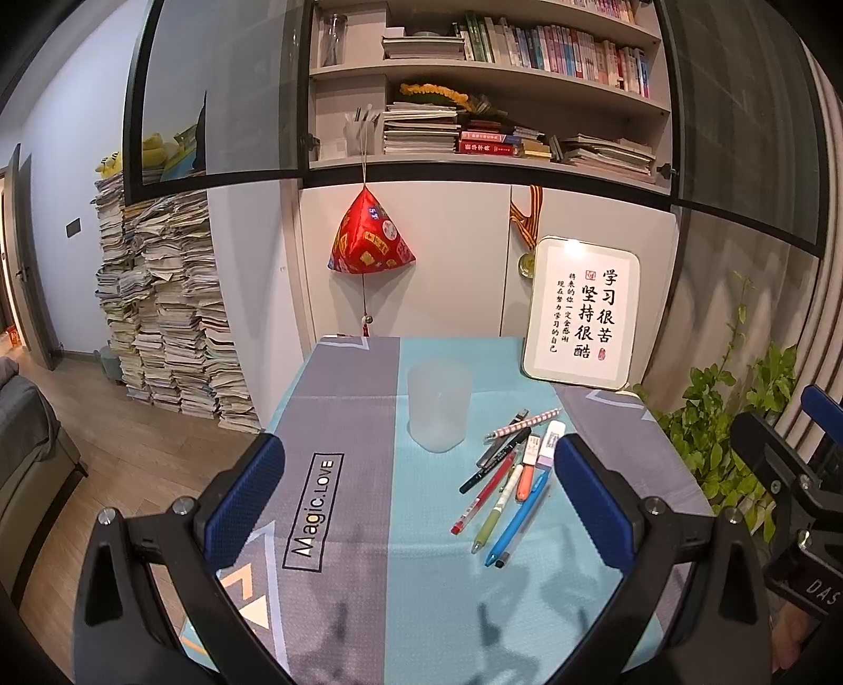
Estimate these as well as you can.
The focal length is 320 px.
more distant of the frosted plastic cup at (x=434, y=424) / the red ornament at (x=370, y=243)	The red ornament.
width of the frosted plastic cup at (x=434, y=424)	6.9 cm.
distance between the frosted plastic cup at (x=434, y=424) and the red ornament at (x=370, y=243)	41.7 cm.
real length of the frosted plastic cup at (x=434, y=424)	11.4 cm.
